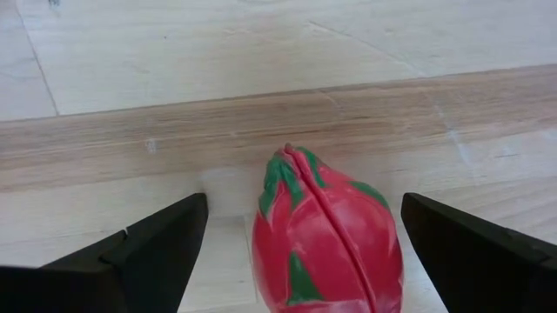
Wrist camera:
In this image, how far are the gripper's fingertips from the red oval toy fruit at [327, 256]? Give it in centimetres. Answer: Looks like 4 centimetres.
